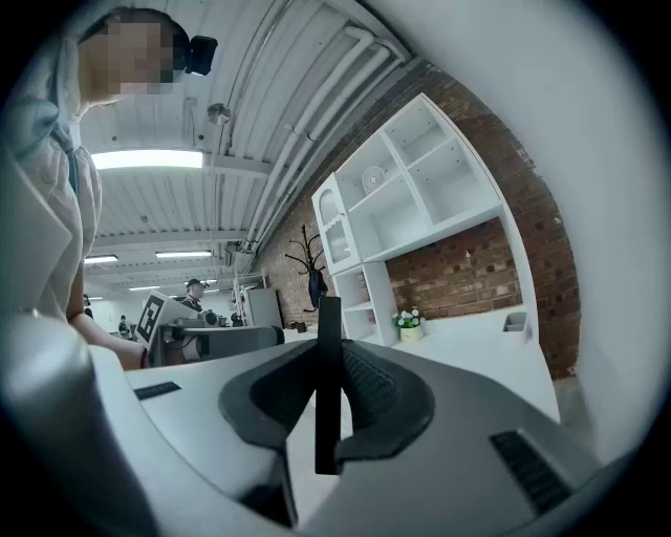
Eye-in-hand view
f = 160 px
Checking the surface at 373,134 against the surface at 224,340, the one with less depth is the surface at 224,340.
From the viewpoint of this photo, the surface at 336,240 is 105 centimetres away.
From the viewpoint of this photo, the surface at 392,331 is 87 centimetres away.
